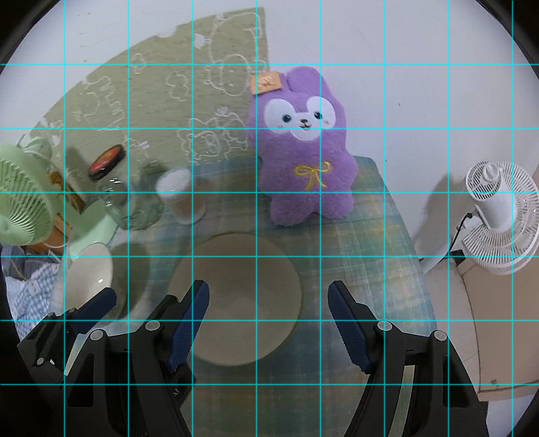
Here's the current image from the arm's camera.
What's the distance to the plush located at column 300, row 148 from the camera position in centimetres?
22.5cm.
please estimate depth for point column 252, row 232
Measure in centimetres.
28.7cm.
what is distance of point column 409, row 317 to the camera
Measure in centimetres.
18.9cm.
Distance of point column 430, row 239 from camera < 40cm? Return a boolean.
False
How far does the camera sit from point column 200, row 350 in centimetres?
14.6cm.
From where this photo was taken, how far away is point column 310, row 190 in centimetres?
24.1cm.
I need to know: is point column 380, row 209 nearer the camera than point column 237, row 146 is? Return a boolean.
True
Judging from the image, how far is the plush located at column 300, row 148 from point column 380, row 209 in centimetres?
15.9cm.
